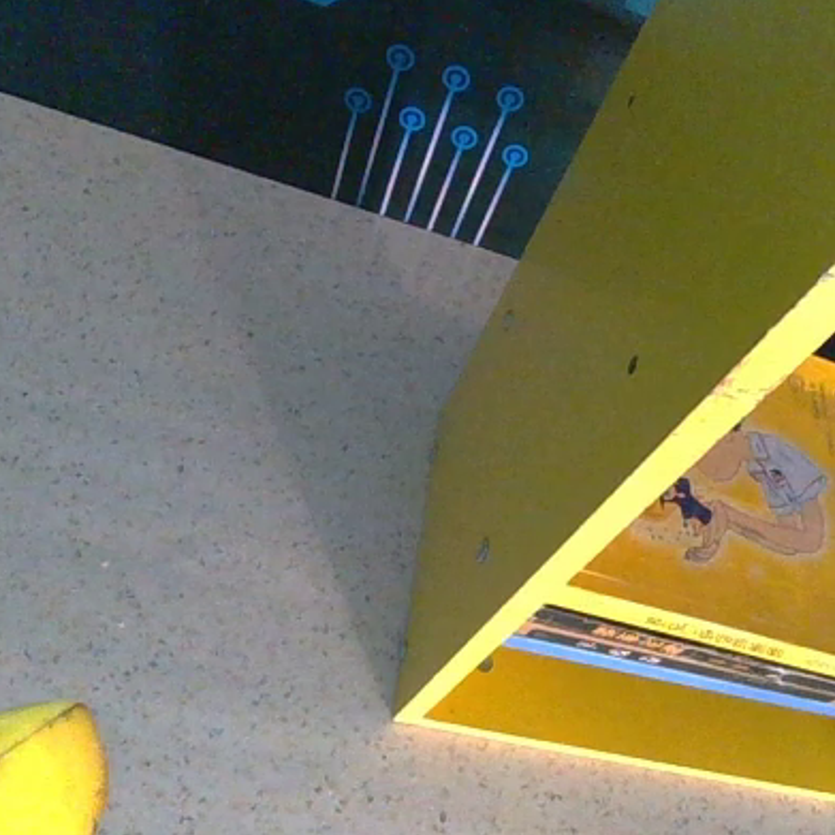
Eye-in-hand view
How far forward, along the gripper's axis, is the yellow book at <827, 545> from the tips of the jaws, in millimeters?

220 mm

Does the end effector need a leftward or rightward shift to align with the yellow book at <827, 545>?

Right

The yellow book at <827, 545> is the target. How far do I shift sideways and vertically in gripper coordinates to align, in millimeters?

128 mm right / 117 mm down

